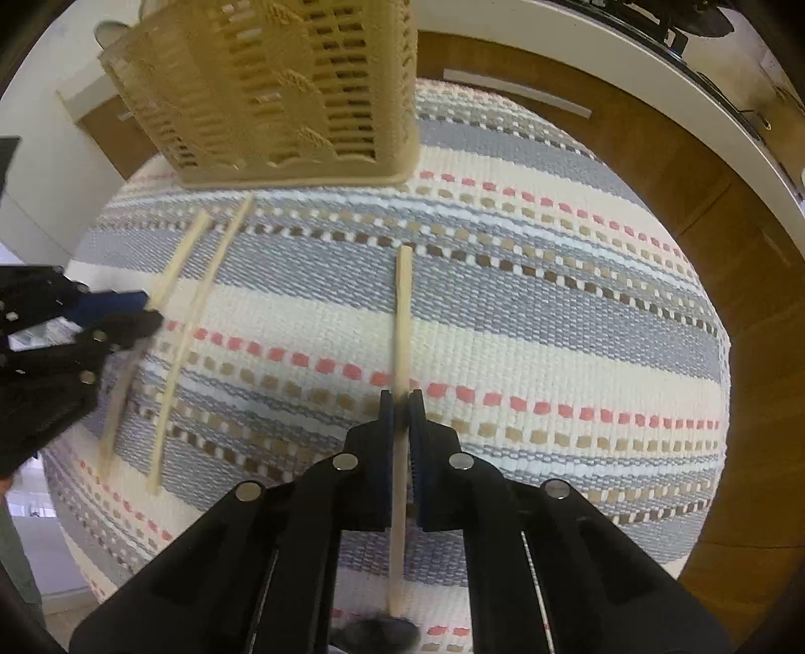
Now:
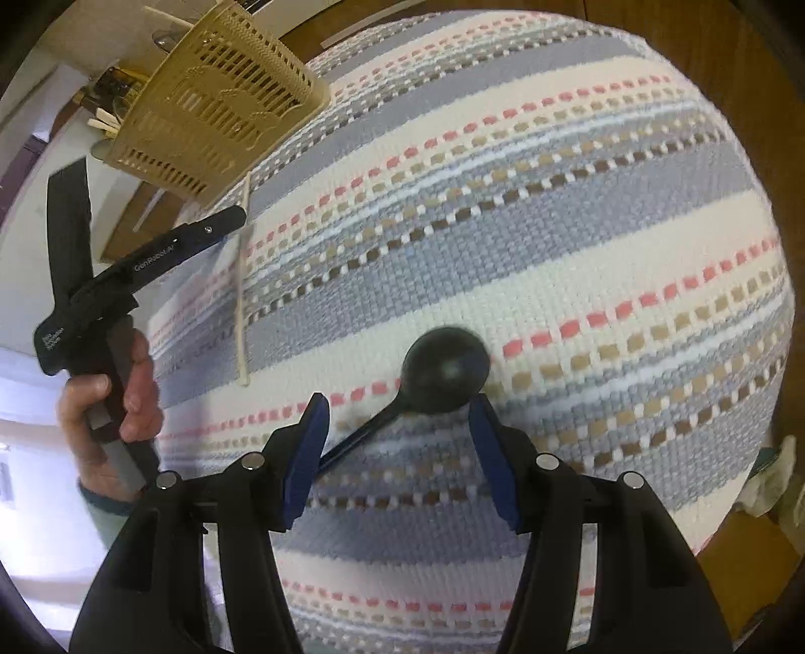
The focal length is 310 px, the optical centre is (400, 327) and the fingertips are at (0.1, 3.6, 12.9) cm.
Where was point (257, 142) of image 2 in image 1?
[287, 164]
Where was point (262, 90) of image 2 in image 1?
[344, 110]
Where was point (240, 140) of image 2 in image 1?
[267, 144]
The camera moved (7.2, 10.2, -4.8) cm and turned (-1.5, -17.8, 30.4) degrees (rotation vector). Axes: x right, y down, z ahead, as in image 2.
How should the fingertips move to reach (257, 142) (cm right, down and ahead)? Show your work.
In image 1: (287, 164)
Lens distortion: too large to triangulate
Depth: about 22.4 cm
Right of the camera: about -13.1 cm
Down from the camera: about -16.9 cm
Offset = (right, down, depth) - fingertips = (-13.1, -16.9, 22.4) - (0.1, 3.6, 12.9) = (-13.2, -20.5, 9.5) cm
Between the fingers? no
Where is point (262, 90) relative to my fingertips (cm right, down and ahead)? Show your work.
In image 1: (344, 110)
Lens distortion: too large to triangulate
Depth: about 17.8 cm
Right of the camera: about -11.3 cm
Down from the camera: about -19.3 cm
Offset = (right, down, depth) - fingertips = (-11.3, -19.3, 17.8) - (0.1, 3.6, 12.9) = (-11.4, -22.9, 4.9) cm
Between the fingers? no
